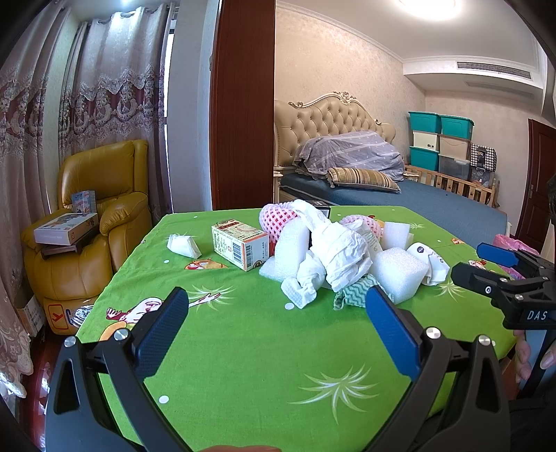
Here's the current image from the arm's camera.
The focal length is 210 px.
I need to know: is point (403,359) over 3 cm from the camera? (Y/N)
Y.
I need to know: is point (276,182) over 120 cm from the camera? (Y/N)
Y.
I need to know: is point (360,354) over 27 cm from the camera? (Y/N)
N.
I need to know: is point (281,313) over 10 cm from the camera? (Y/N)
Y.
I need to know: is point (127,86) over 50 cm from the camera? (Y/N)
Y.
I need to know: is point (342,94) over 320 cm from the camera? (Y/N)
N.
